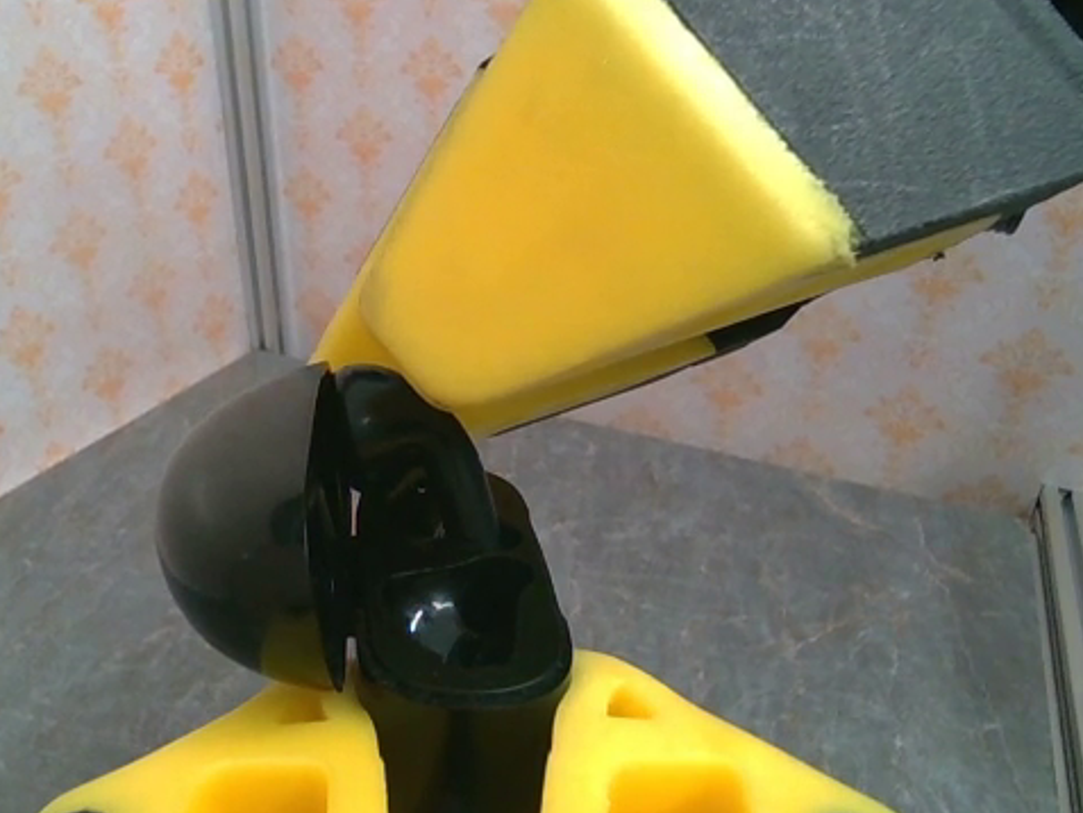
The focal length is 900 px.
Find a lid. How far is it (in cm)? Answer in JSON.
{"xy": [239, 550], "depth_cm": 7.4}
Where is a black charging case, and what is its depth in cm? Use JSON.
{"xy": [443, 639], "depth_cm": 8.3}
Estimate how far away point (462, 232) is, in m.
0.077
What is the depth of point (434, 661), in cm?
8.0
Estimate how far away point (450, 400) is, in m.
0.083
